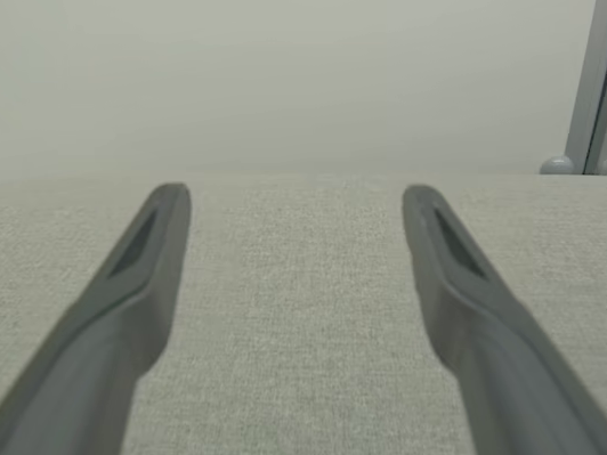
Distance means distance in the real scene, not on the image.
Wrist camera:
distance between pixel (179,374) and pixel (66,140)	0.597 m
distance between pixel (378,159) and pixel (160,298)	0.659 m
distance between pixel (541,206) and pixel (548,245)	0.055 m
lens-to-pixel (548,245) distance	0.324 m
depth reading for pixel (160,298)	0.084 m
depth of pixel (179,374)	0.256 m
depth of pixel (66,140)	0.757 m
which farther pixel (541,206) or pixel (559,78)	Pixel (559,78)
